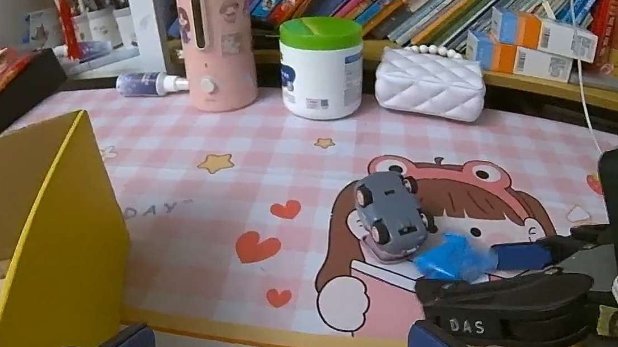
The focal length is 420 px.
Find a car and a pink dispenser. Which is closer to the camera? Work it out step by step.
Car: pixel (391, 217), depth ~ 27.4 cm
Pink dispenser: pixel (217, 43), depth ~ 43.2 cm
Comparison: 27.4 < 43.2
Answer: car
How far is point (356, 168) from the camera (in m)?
0.387
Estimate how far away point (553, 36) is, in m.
0.420
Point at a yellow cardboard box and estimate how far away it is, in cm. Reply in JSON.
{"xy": [57, 203], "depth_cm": 19.3}
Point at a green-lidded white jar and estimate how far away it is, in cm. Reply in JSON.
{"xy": [321, 68], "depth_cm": 41.4}
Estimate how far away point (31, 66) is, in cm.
56.7
